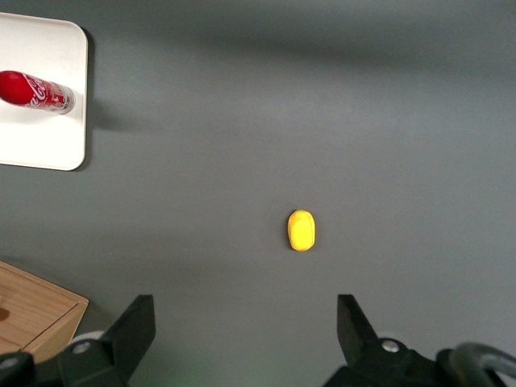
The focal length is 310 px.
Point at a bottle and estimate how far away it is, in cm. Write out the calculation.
Location: (34, 91)
Edges: (32, 107), (39, 78)
Span in the image = √((39 − 32)² + (107 − 78)²) = 30 px
Real span ≈ 4.9 cm
Distance from the camera = focal length × real span ÷ span in the image = 310 × 4.9 ÷ 30 = 50.6 cm
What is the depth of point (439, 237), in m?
0.64
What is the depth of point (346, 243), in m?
0.63
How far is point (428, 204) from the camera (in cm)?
62.6
